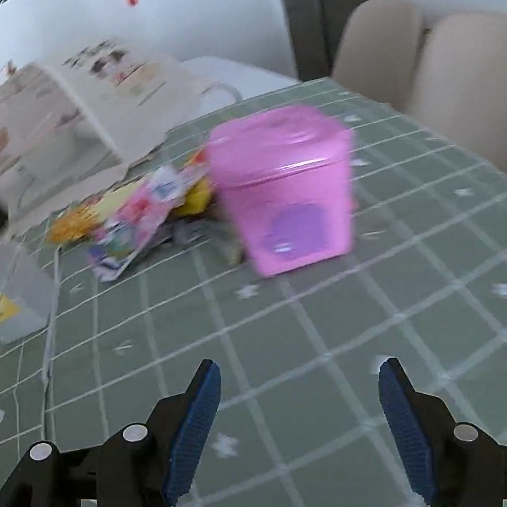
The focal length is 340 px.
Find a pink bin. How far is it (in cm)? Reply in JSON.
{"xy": [281, 164], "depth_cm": 16.8}
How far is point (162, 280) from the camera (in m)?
0.254
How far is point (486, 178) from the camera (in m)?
0.273
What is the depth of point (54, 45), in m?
1.111
